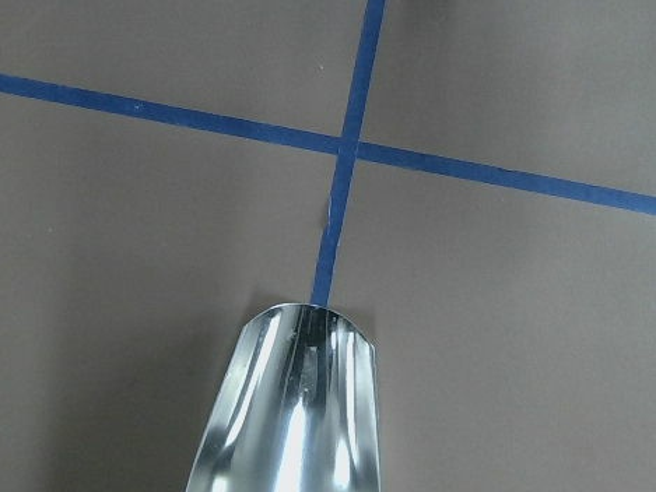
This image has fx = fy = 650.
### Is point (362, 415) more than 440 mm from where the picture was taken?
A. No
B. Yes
A. No

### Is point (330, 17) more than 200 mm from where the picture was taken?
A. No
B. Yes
B. Yes

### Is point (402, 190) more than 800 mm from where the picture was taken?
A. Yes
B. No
B. No

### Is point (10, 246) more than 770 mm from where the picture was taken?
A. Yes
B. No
B. No

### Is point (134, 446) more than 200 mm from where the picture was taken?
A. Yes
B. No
A. Yes

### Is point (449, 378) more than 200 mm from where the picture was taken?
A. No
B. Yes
B. Yes

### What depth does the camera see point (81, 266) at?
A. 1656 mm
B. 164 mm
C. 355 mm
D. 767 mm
C. 355 mm

